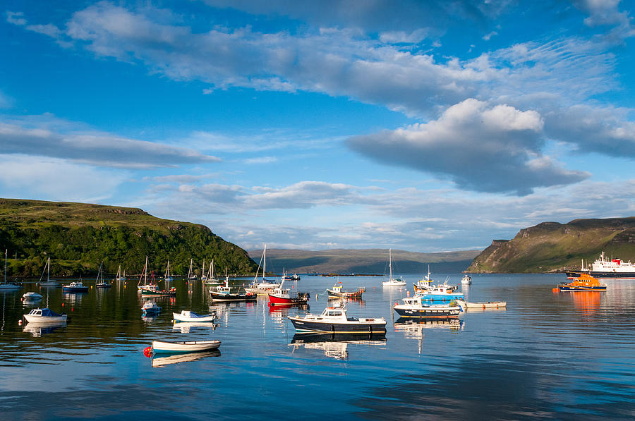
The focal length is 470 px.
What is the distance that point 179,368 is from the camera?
4294 centimetres

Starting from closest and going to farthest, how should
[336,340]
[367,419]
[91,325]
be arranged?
[367,419], [336,340], [91,325]

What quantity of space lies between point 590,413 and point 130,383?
107ft

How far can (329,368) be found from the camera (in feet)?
141

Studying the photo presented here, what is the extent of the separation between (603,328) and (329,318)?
138 feet

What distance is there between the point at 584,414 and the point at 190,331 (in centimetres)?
5219

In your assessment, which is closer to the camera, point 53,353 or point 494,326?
point 53,353

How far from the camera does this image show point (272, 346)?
5525 cm

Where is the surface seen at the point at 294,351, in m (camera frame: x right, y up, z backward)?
(-2.52, -15.49, -52.12)

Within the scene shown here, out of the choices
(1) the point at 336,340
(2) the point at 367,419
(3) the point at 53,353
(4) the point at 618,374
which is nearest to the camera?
(2) the point at 367,419

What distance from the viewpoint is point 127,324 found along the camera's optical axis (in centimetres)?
7588

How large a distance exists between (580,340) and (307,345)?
34013 millimetres

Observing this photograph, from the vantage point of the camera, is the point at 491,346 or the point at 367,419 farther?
the point at 491,346

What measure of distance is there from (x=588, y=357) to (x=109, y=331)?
59.2 metres

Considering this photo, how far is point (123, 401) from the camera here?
32250 millimetres

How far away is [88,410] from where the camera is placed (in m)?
30.5

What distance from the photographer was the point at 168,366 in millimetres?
43625

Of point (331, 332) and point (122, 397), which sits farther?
point (331, 332)

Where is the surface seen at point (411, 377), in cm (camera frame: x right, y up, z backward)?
(776, -1377, -3909)

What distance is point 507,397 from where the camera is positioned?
109 ft

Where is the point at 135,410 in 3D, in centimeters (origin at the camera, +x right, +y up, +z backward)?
(-1171, -1282, -3048)

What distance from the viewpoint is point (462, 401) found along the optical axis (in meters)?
32.1

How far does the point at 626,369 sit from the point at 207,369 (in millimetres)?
36903
